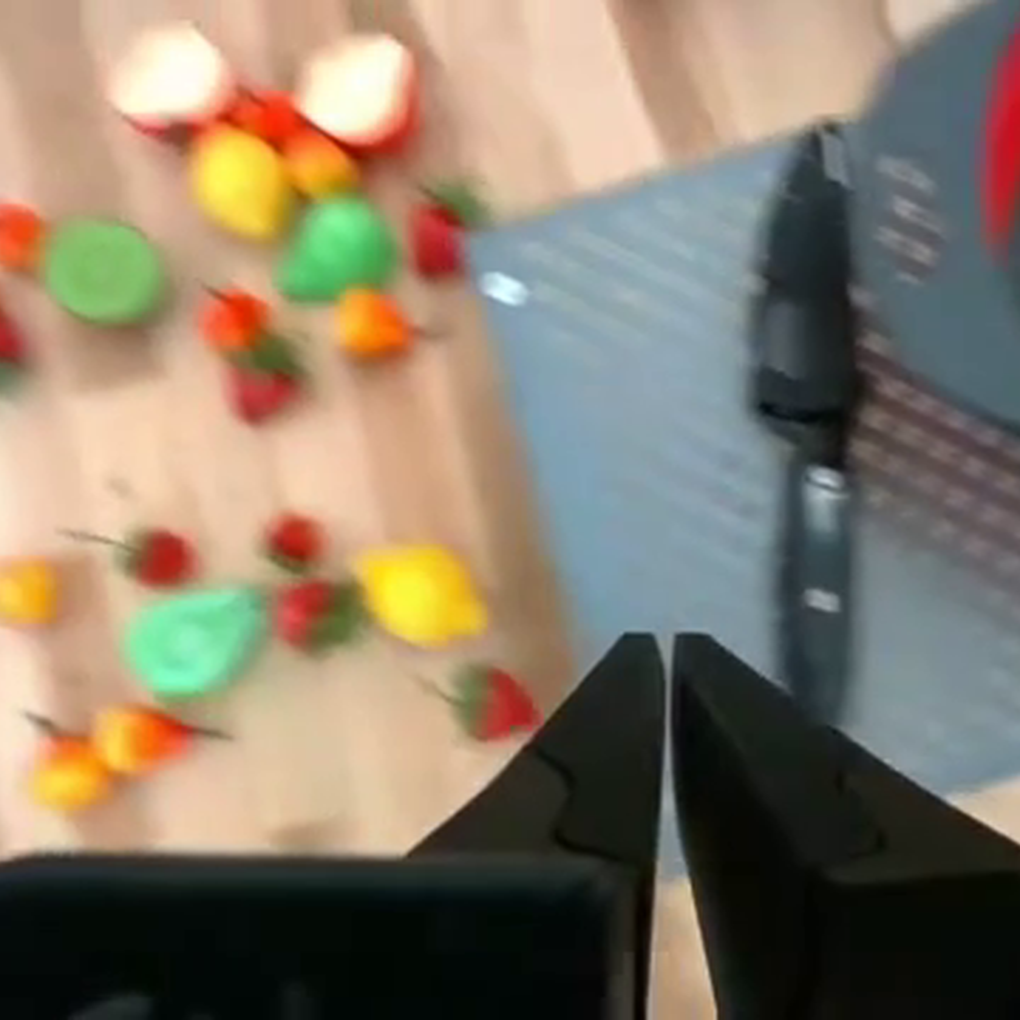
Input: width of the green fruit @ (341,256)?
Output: About 2.2 inches, judging by the image.
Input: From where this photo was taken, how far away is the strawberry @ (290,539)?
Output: 16.5 inches from the camera.
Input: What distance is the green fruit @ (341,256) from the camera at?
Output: Its depth is about 17.0 inches.
